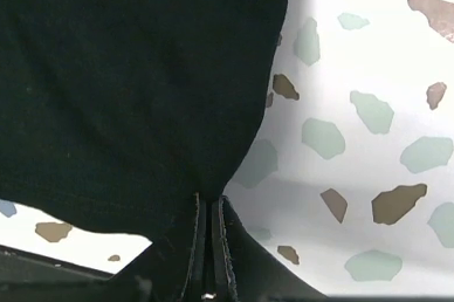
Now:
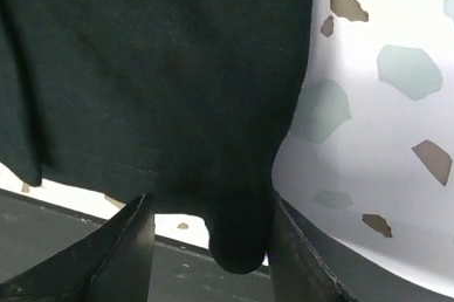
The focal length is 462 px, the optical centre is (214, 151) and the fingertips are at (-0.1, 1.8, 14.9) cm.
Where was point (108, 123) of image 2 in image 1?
[51, 154]
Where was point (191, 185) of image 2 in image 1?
[136, 216]
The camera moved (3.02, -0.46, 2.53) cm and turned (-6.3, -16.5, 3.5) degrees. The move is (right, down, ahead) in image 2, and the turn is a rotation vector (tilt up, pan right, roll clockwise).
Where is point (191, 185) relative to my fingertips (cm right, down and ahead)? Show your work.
Match in image 1: (136, 216)
Lens distortion: small
Without the rotation = (136, 216) rotated by (6.3, 16.5, -3.5) degrees = (273, 165)
Shift in x = 273 − 191 = 82 px
Pixels from centre = 273 − 214 = 59 px
Depth = (focal length × move right − pixels from centre × move ahead) / shift = (462 × 3.02 − 59 × 2.53) / 82 = (1395.24 − 149.27) / 82 = 1245.97 / 82 = 15.2 cm
Right of the camera = (x − centre x) × depth / focal length = (191 − 214) × 15.2 / 462 = -0.8 cm
Down from the camera = (y − centre y) × depth / focal length = (185 − 151) × 15.2 / 462 = 1.1 cm
From the fingertips = (right, down, depth) − fingertips = (-0.8, 1.1, 15.2) − (-0.1, 1.8, 14.9) = (-0.7, -0.7, 0.3) cm
Between the fingers? maybe
